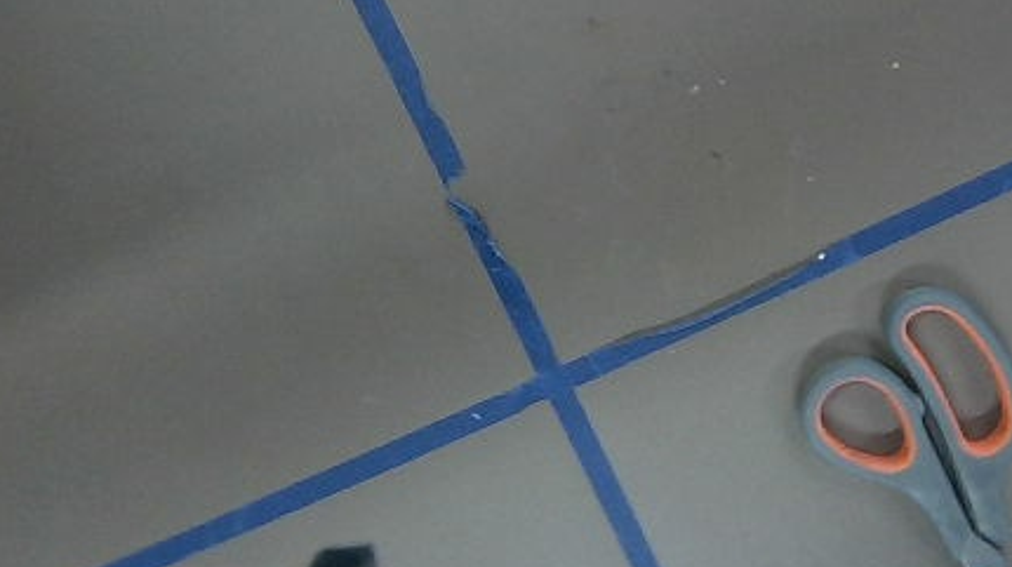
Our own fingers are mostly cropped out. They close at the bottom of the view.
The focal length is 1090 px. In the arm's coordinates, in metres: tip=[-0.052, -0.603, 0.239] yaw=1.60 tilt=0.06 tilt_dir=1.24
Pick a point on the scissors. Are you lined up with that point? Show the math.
Scissors: at (935, 434)
Spot straight below the gripper: (623, 249)
Error right in the image ≈ 0.114 m
Error up in the image ≈ -0.073 m
Image right, in the arm's axes = (cos(yaw), sin(yaw)) = (cos(1.60), sin(1.60)) = (-0.029, 1.000)
Image up, in the arm's axes = (-sin(yaw), cos(yaw)) = (-1.000, -0.029)
Move = error right · image right + error up · image up = 0.114 · (-0.029, 1.000) + (-0.073) · (-1.000, -0.029) = (0.070, 0.116) m
Target = tip + move = (-0.052, -0.603) + (0.070, 0.116) = (0.018, -0.487) m
Length of the move = √(0.070² + 0.116²) = 0.135 m
Lined up (within 0.02 m)? 0.135 ≥ 0.02, so no
